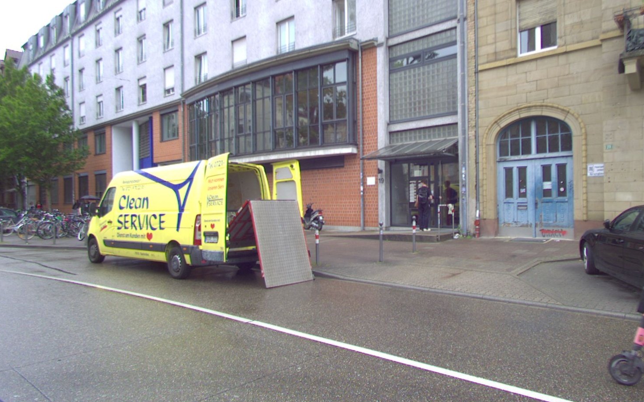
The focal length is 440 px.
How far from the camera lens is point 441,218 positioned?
15.2 m

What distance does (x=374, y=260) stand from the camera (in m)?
10.6

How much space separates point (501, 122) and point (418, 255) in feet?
18.2

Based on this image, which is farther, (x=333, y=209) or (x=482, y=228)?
(x=333, y=209)

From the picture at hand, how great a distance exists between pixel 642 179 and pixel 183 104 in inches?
923

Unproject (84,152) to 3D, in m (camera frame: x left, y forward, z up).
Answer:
(17.44, 33.46, 3.47)

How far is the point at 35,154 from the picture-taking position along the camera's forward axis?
31526 mm

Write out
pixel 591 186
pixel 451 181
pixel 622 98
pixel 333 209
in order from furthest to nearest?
1. pixel 333 209
2. pixel 451 181
3. pixel 591 186
4. pixel 622 98

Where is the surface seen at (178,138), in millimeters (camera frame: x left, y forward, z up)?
(8666, 27170, 3678)

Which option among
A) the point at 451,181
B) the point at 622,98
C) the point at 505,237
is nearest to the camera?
the point at 622,98

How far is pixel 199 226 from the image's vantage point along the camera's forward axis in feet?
29.5

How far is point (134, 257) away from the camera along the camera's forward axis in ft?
35.1

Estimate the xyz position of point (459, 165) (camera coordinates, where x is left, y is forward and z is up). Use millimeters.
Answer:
(-4599, 14348, 1163)

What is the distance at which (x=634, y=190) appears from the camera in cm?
1071

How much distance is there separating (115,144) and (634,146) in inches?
1322

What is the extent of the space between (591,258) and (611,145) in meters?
4.65

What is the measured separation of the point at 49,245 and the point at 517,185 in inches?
683

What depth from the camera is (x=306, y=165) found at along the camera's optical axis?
19.7m

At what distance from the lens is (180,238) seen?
9.25 metres

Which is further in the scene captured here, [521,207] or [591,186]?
[521,207]

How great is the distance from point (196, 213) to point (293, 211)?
6.36 feet

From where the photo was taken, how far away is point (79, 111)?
3855cm

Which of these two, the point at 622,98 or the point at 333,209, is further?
the point at 333,209
